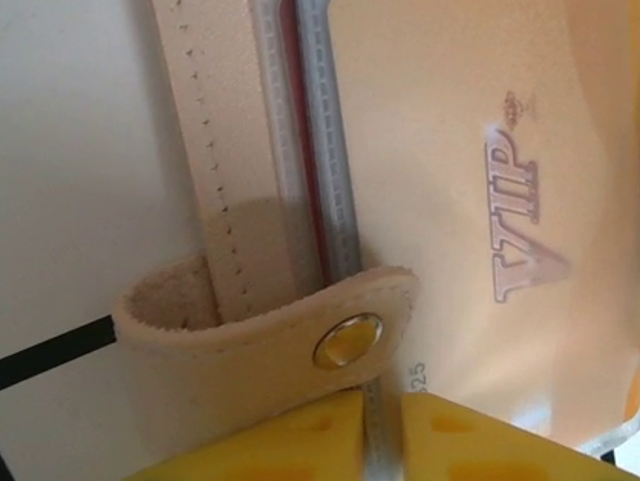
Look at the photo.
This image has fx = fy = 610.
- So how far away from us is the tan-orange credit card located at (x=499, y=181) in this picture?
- 8.8cm
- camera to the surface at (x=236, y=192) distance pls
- 8.1cm
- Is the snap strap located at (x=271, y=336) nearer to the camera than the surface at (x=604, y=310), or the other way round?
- The snap strap located at (x=271, y=336)
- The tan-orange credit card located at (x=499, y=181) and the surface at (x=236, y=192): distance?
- 3.8cm
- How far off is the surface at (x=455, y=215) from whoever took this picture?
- 8.7cm
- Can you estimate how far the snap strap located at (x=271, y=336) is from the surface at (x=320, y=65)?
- 3.4cm
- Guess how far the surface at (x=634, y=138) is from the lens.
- 9.5cm
